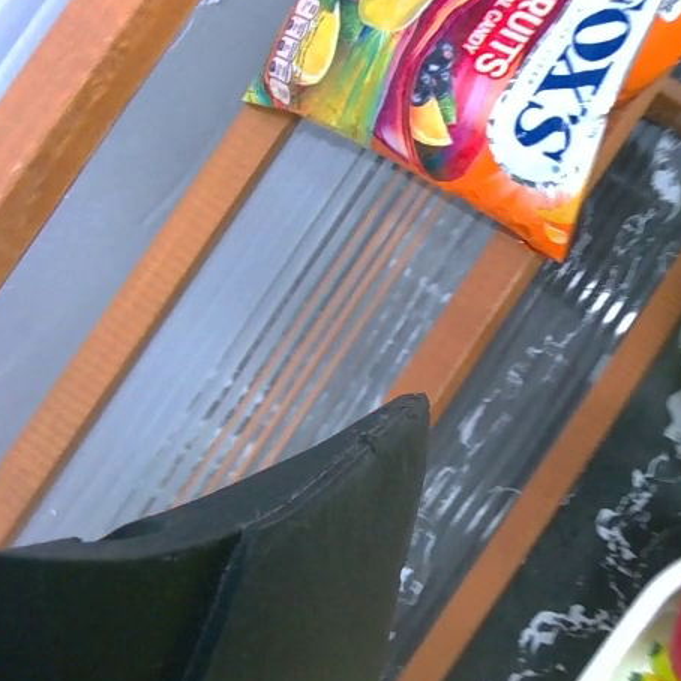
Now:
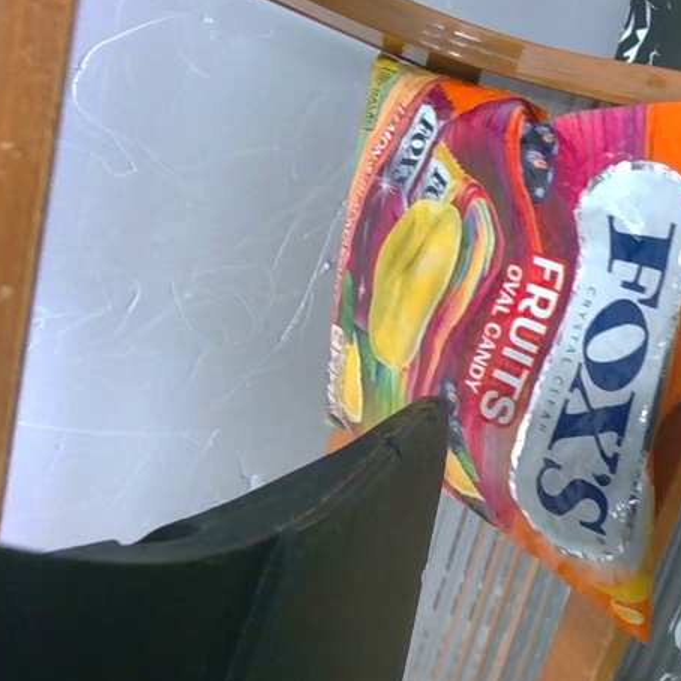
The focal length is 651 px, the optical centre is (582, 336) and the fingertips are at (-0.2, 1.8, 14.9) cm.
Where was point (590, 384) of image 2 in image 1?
[575, 57]
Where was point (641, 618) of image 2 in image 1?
[565, 239]
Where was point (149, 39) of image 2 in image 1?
out of view
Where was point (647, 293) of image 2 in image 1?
[633, 3]
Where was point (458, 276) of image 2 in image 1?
out of view
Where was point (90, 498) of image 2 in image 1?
out of view
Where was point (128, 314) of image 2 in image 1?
out of view
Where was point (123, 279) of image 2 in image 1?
out of view
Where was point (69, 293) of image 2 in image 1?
out of view
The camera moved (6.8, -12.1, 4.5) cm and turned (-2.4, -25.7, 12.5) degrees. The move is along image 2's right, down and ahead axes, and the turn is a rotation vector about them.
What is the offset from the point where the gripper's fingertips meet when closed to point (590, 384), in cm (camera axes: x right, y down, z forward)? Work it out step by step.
Match in image 1: (575, 57)
Lens distortion: small
Corrected for the turn = (575, 57) rotated by (2.4, 25.7, -12.5) degrees = (813, -25)
Disparity in y = -25 - 384 = -409 px
Pixels from centre = -25 - 336 = -361 px
Depth = (focal length * move down - pixels from centre * move ahead) / disparity = (651 * (-12.1) - (-361) * 4.5) / (-409) = (-7877.1 - (-1624.5)) / (-409) = -6252.6 / (-409) = 15.3 cm
Right of the camera = (x - centre x) * depth / focal length = (590 - 582) * 15.3 / 651 = 0.2 cm
Down from the camera = (y - centre y) * depth / focal length = (384 - 336) * 15.3 / 651 = 1.1 cm
From the fingertips = (right, down, depth) - fingertips = (0.2, 1.1, 15.3) - (-0.2, 1.8, 14.9) = (0.4, -0.7, 0.4) cm
Between the fingers? maybe
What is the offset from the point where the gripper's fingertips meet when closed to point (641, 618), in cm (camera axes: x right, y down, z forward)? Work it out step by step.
Match in image 1: (565, 239)
Lens distortion: small
Corrected for the turn = (565, 239) rotated by (2.4, 25.7, -12.5) degrees = (846, 173)
Disparity in y = 173 - 618 = -445 px
Pixels from centre = 173 - 336 = -163 px
Depth = (focal length * move down - pixels from centre * move ahead) / disparity = (651 * (-12.1) - (-163) * 4.5) / (-445) = (-7877.1 - (-733.5)) / (-445) = -7143.6 / (-445) = 16.1 cm
Right of the camera = (x - centre x) * depth / focal length = (641 - 582) * 16.1 / 651 = 1.5 cm
Down from the camera = (y - centre y) * depth / focal length = (618 - 336) * 16.1 / 651 = 7.0 cm
From the fingertips = (right, down, depth) - fingertips = (1.5, 7.0, 16.1) - (-0.2, 1.8, 14.9) = (1.7, 5.2, 1.2) cm
Between the fingers? no
